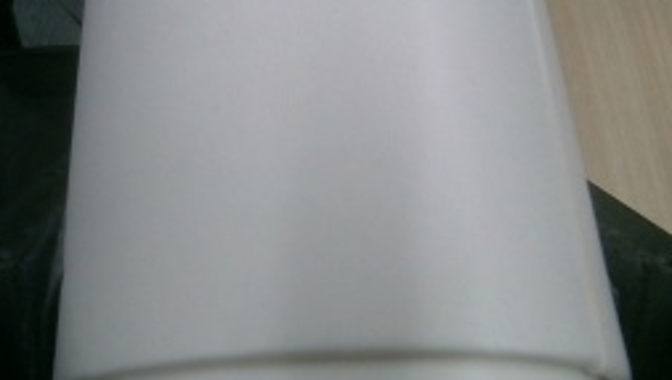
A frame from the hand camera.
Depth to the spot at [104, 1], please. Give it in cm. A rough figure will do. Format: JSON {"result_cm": 7}
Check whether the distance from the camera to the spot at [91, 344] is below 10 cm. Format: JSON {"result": true}
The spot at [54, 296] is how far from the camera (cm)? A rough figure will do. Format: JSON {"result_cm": 7}
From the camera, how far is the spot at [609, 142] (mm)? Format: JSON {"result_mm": 244}
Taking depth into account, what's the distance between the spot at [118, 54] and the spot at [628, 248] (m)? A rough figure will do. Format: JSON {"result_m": 0.07}
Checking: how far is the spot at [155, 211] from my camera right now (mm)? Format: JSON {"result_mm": 60}
